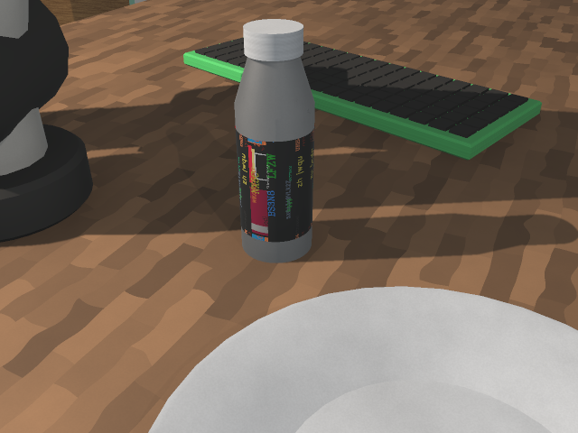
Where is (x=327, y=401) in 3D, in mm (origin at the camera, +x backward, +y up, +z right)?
(-243, -79, 16)

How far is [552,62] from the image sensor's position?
25.91 inches

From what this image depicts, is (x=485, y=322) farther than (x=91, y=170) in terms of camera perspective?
No

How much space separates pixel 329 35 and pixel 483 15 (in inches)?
10.29

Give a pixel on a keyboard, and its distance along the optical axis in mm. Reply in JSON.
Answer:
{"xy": [393, 97], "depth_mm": 516}

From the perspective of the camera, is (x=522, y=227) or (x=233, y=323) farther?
(x=522, y=227)

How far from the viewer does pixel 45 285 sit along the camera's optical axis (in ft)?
1.041

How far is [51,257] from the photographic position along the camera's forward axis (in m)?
0.339

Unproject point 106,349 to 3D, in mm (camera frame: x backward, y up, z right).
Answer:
(-276, -64, -88)

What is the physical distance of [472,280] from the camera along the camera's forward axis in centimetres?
32.0

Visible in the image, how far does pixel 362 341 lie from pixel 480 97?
0.331 meters

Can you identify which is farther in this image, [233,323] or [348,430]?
[233,323]

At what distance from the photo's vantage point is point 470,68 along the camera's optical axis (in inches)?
25.27

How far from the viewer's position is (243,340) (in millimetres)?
254

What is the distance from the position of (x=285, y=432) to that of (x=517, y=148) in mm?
333

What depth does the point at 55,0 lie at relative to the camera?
10.738ft

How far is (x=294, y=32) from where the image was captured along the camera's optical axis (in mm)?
274

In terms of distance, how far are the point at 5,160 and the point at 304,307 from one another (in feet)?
0.696
